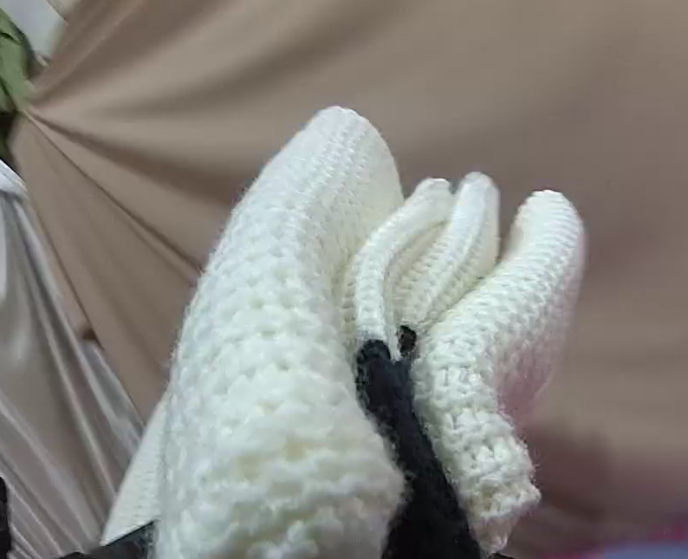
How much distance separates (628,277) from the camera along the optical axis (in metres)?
0.46

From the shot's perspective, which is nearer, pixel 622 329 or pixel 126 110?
pixel 622 329

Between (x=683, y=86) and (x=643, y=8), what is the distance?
7.5 centimetres

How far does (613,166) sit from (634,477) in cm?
37.7

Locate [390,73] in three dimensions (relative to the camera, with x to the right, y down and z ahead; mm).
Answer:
(42, -196, 478)

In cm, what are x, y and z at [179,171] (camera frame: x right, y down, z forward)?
(-20.0, -13.9, 63.3)

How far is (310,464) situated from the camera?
61 mm

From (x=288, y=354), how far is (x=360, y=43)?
471mm

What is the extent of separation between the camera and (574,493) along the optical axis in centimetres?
64.1

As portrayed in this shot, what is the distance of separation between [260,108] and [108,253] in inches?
13.95

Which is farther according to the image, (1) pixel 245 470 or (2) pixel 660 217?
(2) pixel 660 217

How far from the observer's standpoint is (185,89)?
586 millimetres

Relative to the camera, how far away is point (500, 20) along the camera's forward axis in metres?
0.42

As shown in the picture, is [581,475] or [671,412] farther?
[581,475]

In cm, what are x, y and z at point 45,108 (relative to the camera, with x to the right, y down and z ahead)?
(-46.3, -29.2, 72.3)

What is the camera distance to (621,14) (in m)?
0.37

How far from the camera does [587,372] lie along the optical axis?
1.652 ft

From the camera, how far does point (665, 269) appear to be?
1.432ft

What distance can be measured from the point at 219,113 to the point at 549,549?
791mm

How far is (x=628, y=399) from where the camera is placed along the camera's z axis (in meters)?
0.49

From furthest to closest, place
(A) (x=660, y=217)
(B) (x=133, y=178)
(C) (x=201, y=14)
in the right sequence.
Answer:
(B) (x=133, y=178) > (C) (x=201, y=14) > (A) (x=660, y=217)

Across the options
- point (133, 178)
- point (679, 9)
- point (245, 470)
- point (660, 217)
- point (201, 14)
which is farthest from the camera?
point (133, 178)

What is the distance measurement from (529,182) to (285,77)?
26.2 cm
